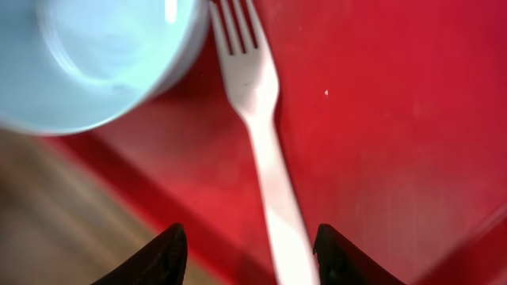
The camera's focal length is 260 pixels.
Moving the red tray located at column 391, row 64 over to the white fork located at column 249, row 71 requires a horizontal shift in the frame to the left.
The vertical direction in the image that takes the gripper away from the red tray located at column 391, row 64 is down.
